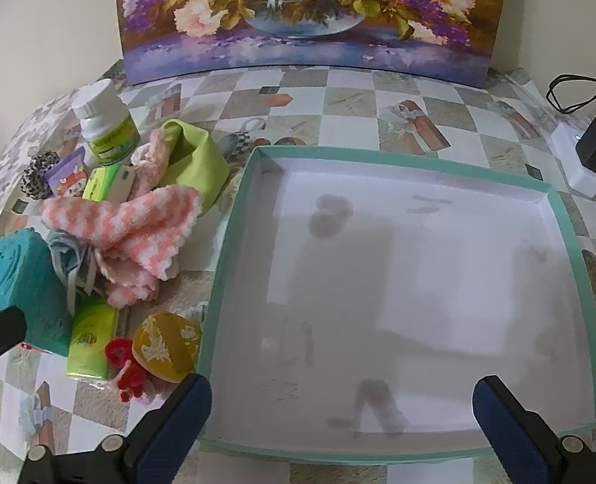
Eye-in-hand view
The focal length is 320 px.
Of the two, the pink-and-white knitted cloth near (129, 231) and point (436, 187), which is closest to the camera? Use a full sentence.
Depth-wise, of the pink-and-white knitted cloth near (129, 231) and point (436, 187), the nearer is the pink-and-white knitted cloth near (129, 231).
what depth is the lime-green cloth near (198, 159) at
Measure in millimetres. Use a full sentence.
From where the picture was taken, the lime-green cloth near (198, 159) is about 282 mm away.
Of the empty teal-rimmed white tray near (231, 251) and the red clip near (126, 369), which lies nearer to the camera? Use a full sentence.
Between the red clip near (126, 369) and the empty teal-rimmed white tray near (231, 251), the nearer to the camera turns out to be the red clip.
